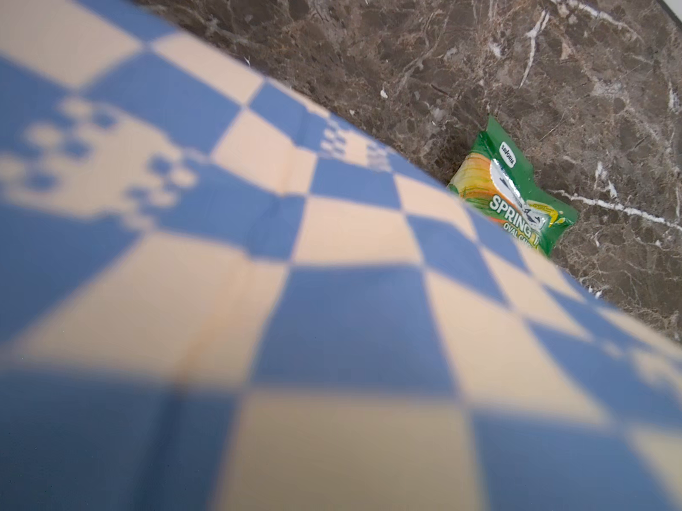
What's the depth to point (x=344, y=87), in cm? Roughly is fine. 23cm
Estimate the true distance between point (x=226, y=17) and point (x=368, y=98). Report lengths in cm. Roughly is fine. 11cm
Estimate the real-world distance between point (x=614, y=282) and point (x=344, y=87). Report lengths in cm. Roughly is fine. 35cm
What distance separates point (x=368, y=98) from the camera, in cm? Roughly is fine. 23cm
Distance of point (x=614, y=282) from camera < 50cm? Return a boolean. true
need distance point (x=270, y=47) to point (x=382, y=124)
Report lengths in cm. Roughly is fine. 10cm
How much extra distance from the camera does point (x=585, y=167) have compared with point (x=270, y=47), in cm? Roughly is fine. 6cm
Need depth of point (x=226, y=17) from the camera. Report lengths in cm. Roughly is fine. 21cm
